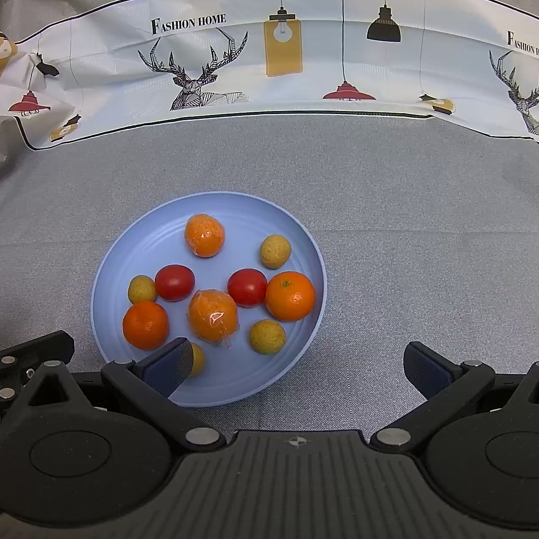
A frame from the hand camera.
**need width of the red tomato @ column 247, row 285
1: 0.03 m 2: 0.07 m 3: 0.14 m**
1

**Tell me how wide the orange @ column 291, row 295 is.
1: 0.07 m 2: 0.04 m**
2

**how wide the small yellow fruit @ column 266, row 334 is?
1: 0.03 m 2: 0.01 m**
1

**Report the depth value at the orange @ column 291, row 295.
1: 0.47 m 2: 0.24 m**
2

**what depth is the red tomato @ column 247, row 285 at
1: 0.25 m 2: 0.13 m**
1

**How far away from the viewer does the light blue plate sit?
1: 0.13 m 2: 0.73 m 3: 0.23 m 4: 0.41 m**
3

